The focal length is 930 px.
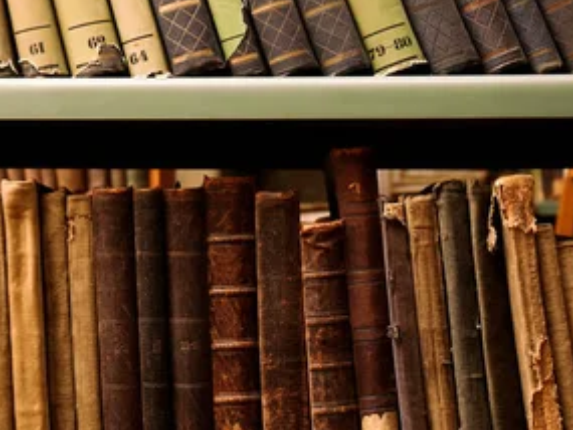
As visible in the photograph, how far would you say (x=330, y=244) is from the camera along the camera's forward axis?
0.93 meters

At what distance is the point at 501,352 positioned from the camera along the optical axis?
931 millimetres

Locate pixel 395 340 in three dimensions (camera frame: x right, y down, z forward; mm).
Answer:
(107, 125, 924)

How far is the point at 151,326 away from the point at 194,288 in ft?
0.19

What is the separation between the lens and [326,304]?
0.93 meters

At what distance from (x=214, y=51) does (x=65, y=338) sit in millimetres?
326

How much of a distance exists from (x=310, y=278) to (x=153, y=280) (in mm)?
157

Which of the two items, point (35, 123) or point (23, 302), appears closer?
point (23, 302)

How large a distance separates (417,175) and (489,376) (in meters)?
1.62

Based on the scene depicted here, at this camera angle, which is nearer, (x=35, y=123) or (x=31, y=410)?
(x=31, y=410)

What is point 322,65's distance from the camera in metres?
0.96

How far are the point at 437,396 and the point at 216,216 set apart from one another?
0.93ft

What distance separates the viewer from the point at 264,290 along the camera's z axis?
93 cm

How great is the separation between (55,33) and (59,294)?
27 centimetres

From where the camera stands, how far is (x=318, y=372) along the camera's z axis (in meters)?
0.92

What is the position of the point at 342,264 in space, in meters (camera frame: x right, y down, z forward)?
(0.06, 0.05, 0.94)

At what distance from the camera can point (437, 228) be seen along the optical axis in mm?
945

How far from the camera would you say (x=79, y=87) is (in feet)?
2.90

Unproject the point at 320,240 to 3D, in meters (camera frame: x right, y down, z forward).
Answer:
(0.03, 0.03, 0.93)

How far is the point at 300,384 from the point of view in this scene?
93 cm
